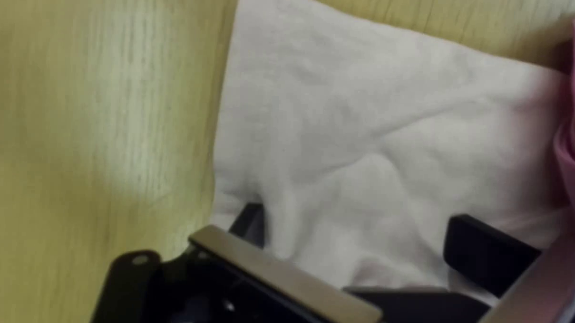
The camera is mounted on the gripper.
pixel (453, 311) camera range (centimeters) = 8
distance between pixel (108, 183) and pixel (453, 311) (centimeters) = 14
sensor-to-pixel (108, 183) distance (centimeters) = 16
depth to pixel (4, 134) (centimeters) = 16
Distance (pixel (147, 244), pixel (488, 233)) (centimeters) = 14
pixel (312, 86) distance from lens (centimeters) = 14
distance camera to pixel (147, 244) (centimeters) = 16
